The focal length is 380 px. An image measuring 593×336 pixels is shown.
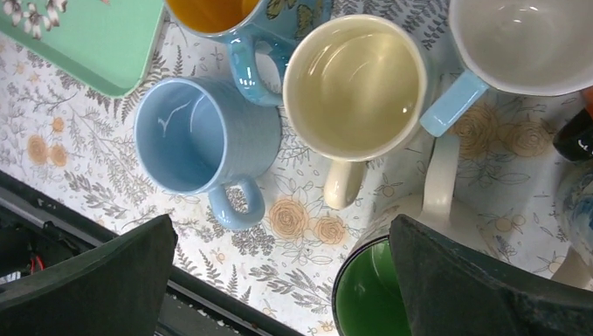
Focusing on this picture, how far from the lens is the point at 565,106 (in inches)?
10.55

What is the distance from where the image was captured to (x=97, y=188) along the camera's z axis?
0.448 meters

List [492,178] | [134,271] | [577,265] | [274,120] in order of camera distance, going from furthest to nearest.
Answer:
[274,120], [492,178], [577,265], [134,271]

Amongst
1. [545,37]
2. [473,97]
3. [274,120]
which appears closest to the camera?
[473,97]

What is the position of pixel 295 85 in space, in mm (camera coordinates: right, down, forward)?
(-1, -56, 257)

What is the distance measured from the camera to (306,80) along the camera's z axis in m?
0.277

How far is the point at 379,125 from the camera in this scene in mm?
311

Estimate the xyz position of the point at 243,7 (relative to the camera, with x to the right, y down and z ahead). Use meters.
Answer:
(-0.047, -0.142, 0.333)

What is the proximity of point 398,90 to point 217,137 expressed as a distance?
177mm

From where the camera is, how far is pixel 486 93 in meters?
0.284

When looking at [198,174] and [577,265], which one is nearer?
[577,265]

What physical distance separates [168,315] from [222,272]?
10.1 cm

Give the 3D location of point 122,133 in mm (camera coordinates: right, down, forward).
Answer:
(-197, -38, 420)

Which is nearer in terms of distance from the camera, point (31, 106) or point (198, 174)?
point (198, 174)

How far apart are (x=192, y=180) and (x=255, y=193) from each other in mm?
57

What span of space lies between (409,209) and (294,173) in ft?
0.407

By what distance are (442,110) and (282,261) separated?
0.734 ft

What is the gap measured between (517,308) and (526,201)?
254mm

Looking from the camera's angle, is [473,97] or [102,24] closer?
[473,97]

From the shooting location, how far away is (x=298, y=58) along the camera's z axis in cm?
24.7

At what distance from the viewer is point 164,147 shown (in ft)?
1.080

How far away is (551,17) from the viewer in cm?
26.0

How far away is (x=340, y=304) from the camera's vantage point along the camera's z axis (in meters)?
0.234
